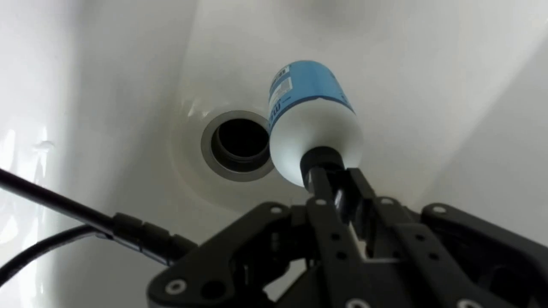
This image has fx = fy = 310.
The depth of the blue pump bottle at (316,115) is 18.8cm.
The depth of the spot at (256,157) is 47.3cm.
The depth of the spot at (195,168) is 46.0cm.
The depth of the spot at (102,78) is 20.1cm.
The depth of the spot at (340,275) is 7.9cm.
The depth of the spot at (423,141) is 43.2cm.
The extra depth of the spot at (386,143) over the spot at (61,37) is 28.6cm.
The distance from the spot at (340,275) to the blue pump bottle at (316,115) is 12.3cm.
